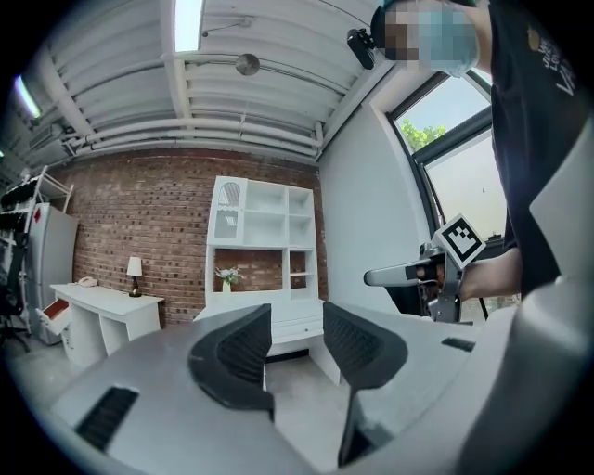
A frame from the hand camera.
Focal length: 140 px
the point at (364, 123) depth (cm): 115.6
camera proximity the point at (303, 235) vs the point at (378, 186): point at (378, 186)
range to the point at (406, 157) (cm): 96.8
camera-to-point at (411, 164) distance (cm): 93.5
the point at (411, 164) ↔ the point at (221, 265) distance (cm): 202.5
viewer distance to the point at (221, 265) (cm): 131.8
